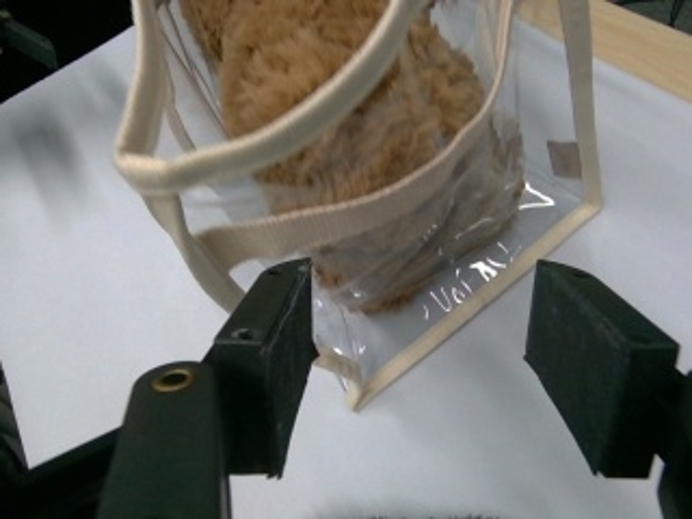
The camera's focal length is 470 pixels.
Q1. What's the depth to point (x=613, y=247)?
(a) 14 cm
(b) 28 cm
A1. (b) 28 cm

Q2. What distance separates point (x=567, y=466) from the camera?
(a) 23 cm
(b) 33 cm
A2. (a) 23 cm

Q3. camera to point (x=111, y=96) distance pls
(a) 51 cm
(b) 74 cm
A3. (a) 51 cm

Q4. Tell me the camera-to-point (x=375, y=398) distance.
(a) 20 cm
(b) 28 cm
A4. (b) 28 cm

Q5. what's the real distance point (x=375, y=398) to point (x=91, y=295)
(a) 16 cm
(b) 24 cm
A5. (b) 24 cm

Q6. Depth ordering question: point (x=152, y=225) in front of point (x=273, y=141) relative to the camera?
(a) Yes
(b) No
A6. (b) No

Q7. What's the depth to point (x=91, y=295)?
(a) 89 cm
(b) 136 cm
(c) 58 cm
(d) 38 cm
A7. (d) 38 cm

